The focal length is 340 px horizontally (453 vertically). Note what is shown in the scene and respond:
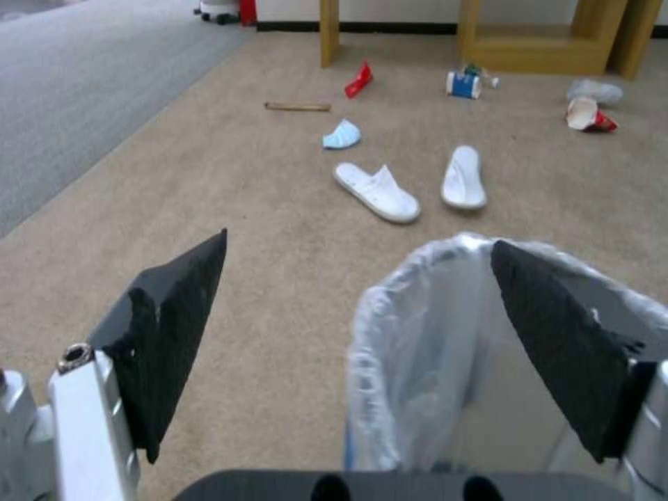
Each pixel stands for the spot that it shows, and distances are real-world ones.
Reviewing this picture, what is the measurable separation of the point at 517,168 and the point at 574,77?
2.619 feet

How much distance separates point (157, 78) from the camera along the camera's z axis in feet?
5.20

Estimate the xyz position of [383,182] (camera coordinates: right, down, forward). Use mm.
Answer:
(116, -133, 834)

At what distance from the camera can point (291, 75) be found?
154.0 centimetres

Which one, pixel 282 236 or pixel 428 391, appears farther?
pixel 282 236

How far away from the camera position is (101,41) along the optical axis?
2.13m

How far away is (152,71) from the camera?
5.429 feet

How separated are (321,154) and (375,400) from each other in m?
0.85

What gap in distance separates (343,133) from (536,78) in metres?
0.94

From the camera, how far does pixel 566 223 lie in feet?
2.53

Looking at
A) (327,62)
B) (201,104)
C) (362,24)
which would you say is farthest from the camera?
(362,24)

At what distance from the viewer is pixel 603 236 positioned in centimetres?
73.5

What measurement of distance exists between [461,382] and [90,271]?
0.74 metres

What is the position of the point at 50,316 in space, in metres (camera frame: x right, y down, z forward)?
(-0.538, 0.087, 0.625)

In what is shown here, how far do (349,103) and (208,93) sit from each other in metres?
0.61

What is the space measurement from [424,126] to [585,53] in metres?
0.85

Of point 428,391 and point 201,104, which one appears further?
point 201,104

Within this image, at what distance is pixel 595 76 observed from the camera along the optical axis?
140.3cm

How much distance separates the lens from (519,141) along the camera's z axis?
1.04 metres

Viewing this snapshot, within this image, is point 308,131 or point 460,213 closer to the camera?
point 460,213

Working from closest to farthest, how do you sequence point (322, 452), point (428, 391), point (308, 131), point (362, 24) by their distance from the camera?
1. point (428, 391)
2. point (322, 452)
3. point (308, 131)
4. point (362, 24)

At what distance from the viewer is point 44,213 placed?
0.86 m

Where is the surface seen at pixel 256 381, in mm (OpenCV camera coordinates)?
(-125, 149, 530)
